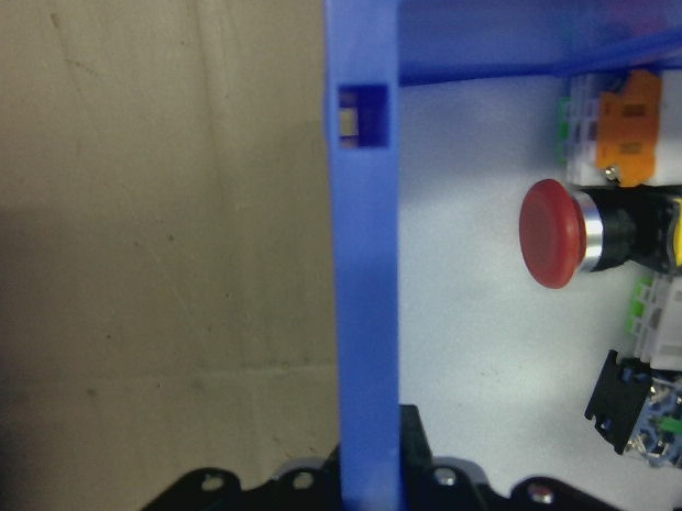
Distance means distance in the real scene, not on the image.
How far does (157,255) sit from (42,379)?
99 mm

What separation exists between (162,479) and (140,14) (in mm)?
248

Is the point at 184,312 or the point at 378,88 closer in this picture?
the point at 378,88

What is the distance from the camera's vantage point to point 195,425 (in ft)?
0.937

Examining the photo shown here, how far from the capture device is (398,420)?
0.101 m

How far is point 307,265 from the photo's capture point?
262 mm

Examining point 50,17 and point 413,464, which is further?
point 50,17

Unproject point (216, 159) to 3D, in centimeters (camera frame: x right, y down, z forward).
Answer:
(-6.1, -4.7, 25.1)

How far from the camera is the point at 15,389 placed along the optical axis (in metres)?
0.282

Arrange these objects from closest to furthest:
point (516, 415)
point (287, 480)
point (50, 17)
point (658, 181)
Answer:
1. point (287, 480)
2. point (658, 181)
3. point (50, 17)
4. point (516, 415)

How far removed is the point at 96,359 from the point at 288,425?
0.111 meters

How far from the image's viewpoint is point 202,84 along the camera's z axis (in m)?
0.242

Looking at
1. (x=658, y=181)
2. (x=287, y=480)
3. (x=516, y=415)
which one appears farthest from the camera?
(x=516, y=415)

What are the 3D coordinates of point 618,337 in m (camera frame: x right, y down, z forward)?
(0.140, 0.042, 0.254)

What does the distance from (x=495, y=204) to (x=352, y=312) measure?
16.4 cm

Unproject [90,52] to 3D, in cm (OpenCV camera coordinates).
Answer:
(-11.8, -9.6, 24.0)

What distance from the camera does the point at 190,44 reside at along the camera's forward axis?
238mm

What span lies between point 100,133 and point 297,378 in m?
0.160

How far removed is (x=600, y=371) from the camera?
26.1 centimetres

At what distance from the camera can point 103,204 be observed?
257 mm

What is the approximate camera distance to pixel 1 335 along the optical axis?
0.902 feet

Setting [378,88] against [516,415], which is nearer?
[378,88]

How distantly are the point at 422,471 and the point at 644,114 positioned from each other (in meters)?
0.167
